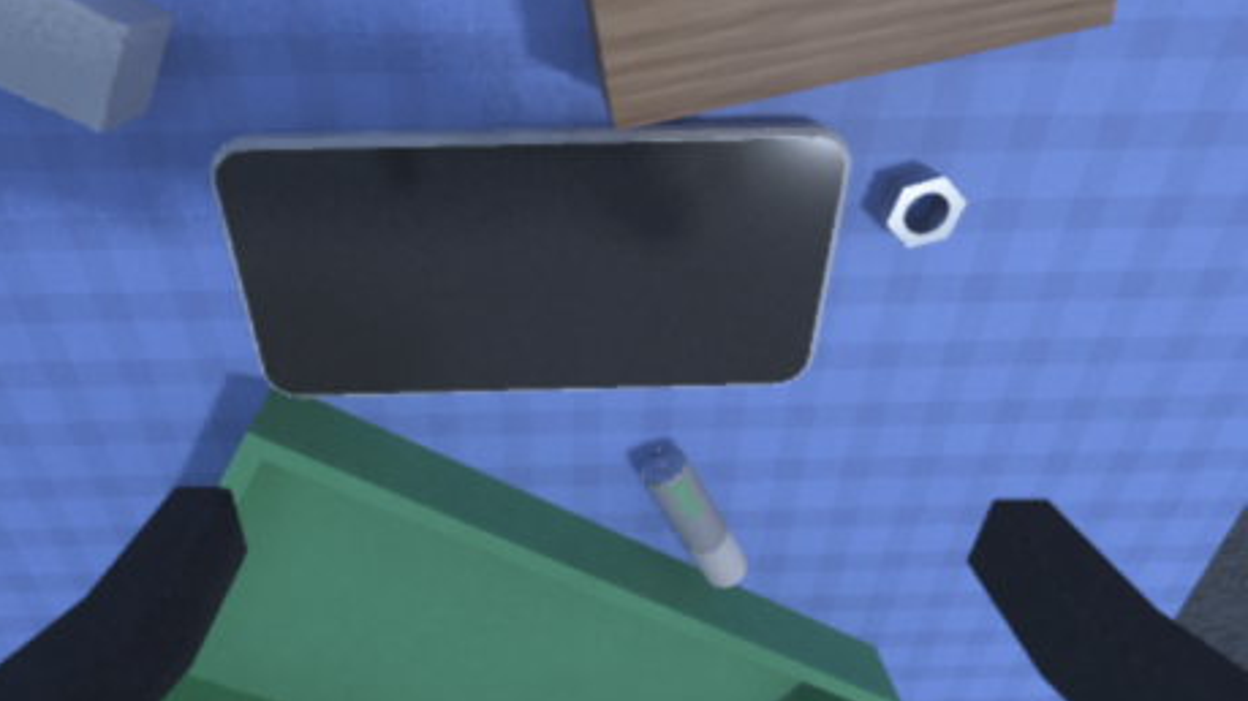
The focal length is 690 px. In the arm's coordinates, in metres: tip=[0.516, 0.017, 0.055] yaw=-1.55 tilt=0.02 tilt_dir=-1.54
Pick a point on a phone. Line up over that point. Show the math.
Phone: at (531, 256)
Where the gripper would land: (580, 276)
Gap right in the image ~ -0.012 m
Gap up in the image ~ 0.006 m
Image right, in the arm's axes = (cos(yaw), sin(yaw)) = (cos(-1.55), sin(-1.55)) = (0.021, -1.000)
Image up, in the arm's axes = (-sin(yaw), cos(yaw)) = (1.000, 0.021)
Move = gap right * image right + gap up * image up = -0.012 * (0.021, -1.000) + 0.006 * (1.000, 0.021) = (0.006, 0.012) m
Goal = tip + move = (0.516, 0.017) + (0.006, 0.012) = (0.522, 0.029) m
Distance to move = sqrt(0.006**2 + 0.012**2) = 0.013 m
Lined up already (within 0.02 m)? 0.013 < 0.02, so yes
